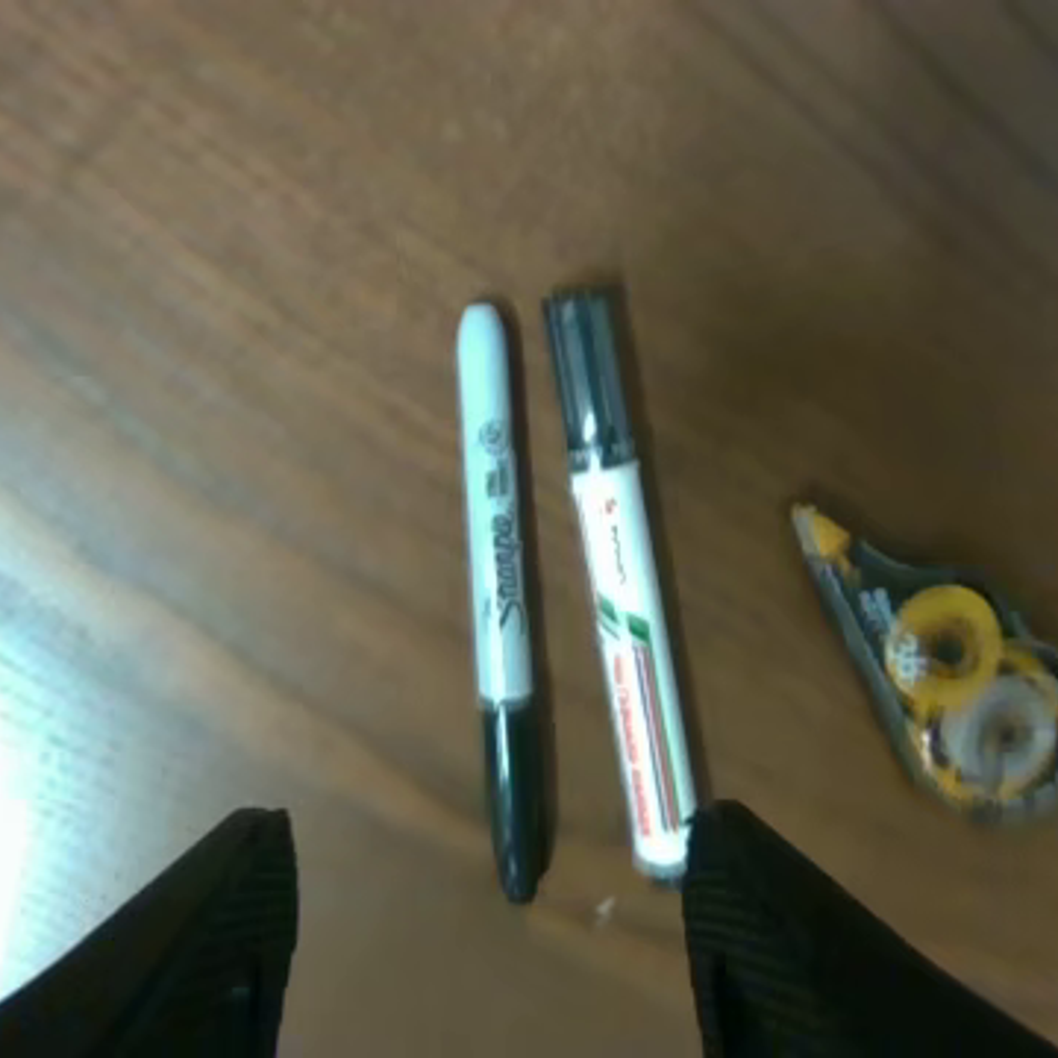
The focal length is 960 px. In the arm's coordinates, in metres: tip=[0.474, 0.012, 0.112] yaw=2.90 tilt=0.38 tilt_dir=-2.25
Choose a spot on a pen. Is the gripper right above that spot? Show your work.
Pen: at (495, 515)
Spot straight below the gripper: (393, 628)
Offset right in the picture: about 0.022 m
Offset up in the picture: about 0.027 m
Picture right, in the arm's axes = (cos(yaw), sin(yaw)) = (cos(2.90), sin(2.90)) = (-0.971, 0.239)
Picture up, in the arm's axes = (-sin(yaw), cos(yaw)) = (-0.239, -0.971)
Move = offset right * picture right + offset up * picture up = 0.022 * (-0.971, 0.239) + 0.027 * (-0.239, -0.971) = (-0.028, -0.021) m
New position = tip + move = (0.474, 0.012) + (-0.028, -0.021) = (0.446, -0.009) m
Distance to move = sqrt((-0.028)^2 + (-0.021)^2) = 0.035 m
Lined up (within 0.02 m)? 0.035 >= 0.02, so no
